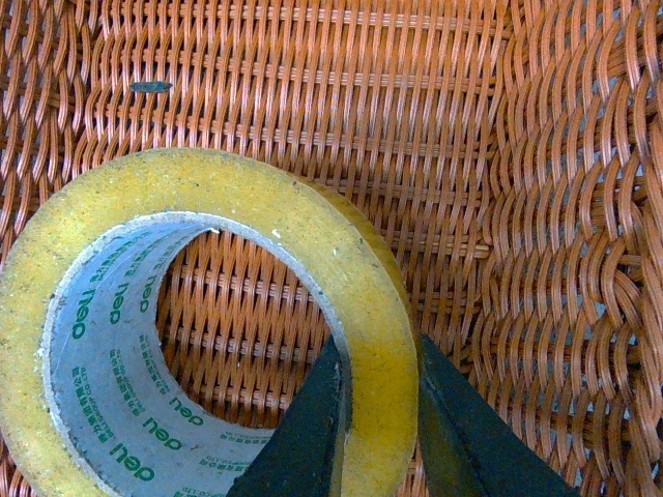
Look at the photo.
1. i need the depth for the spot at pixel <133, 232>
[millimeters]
98 millimeters
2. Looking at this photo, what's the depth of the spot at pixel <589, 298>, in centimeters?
11.5 centimeters
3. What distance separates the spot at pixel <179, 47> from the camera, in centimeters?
16.5 centimeters
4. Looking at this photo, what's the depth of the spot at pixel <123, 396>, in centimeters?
12.5 centimeters
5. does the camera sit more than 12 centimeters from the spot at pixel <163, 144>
Yes
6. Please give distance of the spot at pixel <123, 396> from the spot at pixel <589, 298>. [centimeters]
14.0 centimeters
